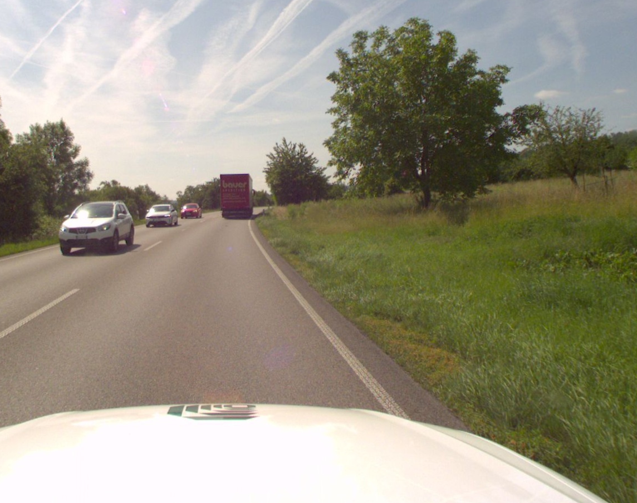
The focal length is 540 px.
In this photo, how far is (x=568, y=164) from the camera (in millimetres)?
34583

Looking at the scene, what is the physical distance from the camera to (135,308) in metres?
7.59

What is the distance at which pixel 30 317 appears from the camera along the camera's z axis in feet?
22.4

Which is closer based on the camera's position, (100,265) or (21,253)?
(100,265)

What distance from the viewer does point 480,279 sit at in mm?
9192

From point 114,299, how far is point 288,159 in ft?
204

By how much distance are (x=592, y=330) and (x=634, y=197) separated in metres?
12.3

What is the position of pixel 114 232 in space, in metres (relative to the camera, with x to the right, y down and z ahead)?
(-6.61, -0.56, 16.70)

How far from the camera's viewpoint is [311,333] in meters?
6.47

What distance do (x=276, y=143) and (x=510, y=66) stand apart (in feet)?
151

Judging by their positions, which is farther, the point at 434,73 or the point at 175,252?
the point at 434,73

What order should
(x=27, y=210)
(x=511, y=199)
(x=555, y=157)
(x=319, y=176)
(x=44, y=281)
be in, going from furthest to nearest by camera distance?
(x=319, y=176) > (x=555, y=157) > (x=27, y=210) > (x=511, y=199) > (x=44, y=281)

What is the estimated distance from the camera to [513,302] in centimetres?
697

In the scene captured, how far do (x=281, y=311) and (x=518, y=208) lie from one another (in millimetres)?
15212

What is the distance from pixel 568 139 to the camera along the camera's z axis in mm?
33819

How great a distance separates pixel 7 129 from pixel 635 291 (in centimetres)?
3507

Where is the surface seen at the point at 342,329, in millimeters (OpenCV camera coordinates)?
(227, 892, 6691)

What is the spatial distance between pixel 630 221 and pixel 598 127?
21462 millimetres

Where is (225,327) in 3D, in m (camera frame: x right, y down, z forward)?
(-1.16, 0.92, 6.63)

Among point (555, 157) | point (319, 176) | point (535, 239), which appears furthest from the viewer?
point (319, 176)

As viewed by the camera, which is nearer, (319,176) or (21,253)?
(21,253)

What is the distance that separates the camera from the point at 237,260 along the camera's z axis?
46.2ft

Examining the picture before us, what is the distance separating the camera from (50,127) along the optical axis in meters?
44.8
